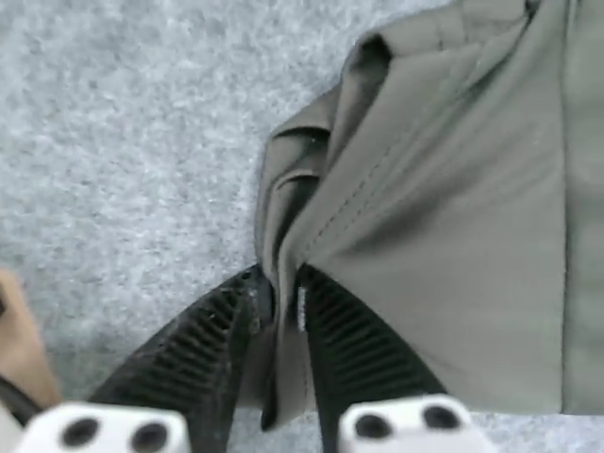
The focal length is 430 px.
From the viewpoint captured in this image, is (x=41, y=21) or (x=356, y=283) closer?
(x=41, y=21)

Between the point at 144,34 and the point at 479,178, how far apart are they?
0.298ft

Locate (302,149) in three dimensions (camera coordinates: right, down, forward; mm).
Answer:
(2, -18, 107)

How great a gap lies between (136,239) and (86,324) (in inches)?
1.21

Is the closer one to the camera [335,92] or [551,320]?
[335,92]

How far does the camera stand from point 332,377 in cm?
8.9

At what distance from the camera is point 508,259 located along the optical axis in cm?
13.0

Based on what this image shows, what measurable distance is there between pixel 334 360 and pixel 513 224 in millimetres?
70

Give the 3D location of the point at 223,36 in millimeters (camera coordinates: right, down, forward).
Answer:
(-16, -41, 96)

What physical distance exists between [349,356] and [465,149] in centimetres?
6.1

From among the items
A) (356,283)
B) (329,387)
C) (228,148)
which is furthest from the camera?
(356,283)

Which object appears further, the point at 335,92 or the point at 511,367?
the point at 511,367

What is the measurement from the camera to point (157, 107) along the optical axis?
0.10 metres

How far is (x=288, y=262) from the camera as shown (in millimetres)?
116

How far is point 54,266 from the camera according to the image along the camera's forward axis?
11.3cm

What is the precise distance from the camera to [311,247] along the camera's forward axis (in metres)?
0.12

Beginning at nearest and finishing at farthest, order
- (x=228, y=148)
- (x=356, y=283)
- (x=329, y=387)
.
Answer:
(x=329, y=387), (x=228, y=148), (x=356, y=283)

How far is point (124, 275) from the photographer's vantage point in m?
0.12

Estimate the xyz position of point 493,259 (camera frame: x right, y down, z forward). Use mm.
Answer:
(59, 11, 129)

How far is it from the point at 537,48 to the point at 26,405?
16.3 centimetres

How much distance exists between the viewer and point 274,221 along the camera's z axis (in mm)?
112

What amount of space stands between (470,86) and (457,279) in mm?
57

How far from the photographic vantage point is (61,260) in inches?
4.42
